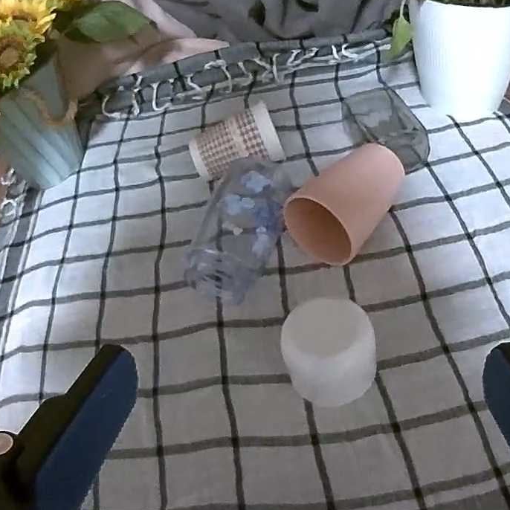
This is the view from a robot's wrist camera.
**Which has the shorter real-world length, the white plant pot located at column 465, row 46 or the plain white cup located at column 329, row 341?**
plain white cup

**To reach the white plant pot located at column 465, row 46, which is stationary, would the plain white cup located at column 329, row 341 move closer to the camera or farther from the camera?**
farther

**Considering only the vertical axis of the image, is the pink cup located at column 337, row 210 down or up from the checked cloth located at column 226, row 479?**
up

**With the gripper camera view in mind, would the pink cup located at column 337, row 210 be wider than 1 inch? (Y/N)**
Y

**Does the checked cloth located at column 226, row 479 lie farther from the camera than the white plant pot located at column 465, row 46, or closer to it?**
closer

